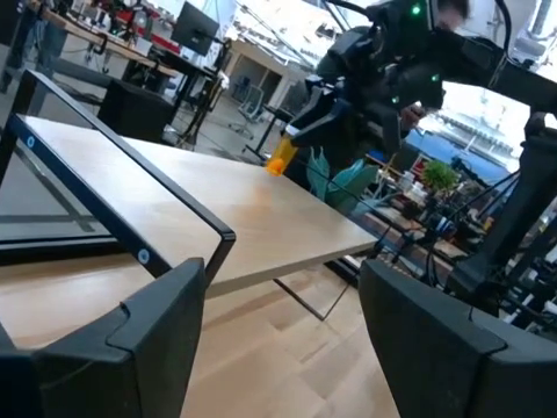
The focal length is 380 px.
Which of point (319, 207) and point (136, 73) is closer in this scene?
point (319, 207)

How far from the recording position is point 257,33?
13.463 feet

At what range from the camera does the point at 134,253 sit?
0.199m

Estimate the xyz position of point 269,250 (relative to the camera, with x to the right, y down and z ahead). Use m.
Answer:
(-0.007, 0.031, 0.281)

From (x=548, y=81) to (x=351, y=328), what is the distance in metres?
0.425

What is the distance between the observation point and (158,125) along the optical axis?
11.470 ft

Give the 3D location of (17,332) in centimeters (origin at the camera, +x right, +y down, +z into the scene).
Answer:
(-20.0, 9.5, 27.3)

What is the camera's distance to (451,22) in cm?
47.2

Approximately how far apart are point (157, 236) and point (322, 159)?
51.2 cm

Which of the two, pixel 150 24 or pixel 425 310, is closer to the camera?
pixel 425 310

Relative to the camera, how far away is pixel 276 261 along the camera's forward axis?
269mm

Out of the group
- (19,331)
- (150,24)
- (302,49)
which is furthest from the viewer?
(302,49)

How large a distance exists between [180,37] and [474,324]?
434.4 centimetres

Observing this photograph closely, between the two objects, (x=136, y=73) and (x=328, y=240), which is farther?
(x=136, y=73)

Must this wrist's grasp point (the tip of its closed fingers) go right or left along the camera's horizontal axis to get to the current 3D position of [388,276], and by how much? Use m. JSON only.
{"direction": "right", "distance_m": 0.023}

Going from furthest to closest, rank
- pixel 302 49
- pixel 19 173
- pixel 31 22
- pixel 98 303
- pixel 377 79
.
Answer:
pixel 302 49
pixel 31 22
pixel 19 173
pixel 377 79
pixel 98 303

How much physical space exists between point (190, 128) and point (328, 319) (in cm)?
441.8

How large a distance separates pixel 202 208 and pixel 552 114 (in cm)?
53.3

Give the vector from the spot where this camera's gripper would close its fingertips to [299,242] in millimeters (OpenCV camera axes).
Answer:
(15, 9, 226)

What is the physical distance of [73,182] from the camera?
8.80 inches

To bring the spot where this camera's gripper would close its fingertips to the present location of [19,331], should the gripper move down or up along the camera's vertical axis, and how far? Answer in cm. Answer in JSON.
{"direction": "down", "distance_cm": 7.4}

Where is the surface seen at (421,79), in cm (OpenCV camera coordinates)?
(16.5, -15.0, 44.6)

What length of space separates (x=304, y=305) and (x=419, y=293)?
51.3 centimetres

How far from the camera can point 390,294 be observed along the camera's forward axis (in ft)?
0.290

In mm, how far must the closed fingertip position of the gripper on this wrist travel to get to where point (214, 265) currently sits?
76

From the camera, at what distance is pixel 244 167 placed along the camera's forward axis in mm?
497

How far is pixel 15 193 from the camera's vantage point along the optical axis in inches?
77.32
